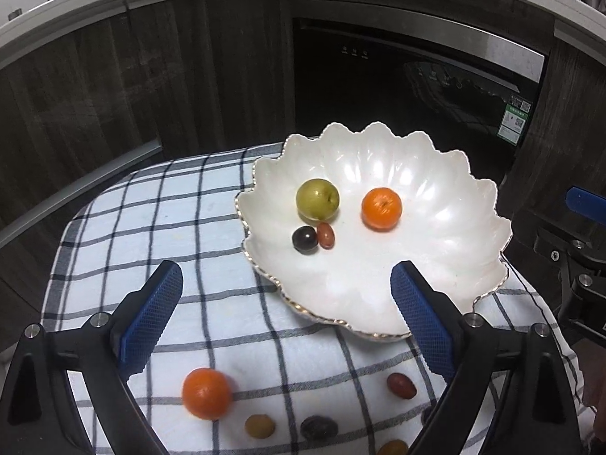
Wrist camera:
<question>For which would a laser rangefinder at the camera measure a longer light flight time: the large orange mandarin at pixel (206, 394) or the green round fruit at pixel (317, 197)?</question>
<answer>the green round fruit</answer>
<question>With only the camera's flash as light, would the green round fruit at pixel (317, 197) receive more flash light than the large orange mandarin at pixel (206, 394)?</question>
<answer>no</answer>
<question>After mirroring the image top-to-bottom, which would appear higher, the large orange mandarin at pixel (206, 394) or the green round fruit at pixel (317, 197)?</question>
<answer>the large orange mandarin</answer>
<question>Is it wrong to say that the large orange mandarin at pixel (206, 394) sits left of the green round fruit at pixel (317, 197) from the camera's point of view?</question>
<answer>no</answer>
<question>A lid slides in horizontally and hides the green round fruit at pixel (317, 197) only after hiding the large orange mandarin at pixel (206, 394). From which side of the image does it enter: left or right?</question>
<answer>left</answer>
